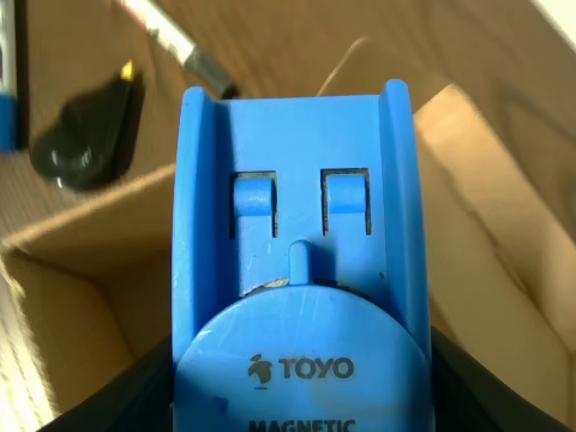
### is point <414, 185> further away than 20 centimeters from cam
no

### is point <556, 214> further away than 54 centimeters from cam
no

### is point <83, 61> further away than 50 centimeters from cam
no

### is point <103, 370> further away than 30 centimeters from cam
no

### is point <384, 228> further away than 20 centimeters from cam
no

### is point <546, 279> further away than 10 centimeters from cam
yes

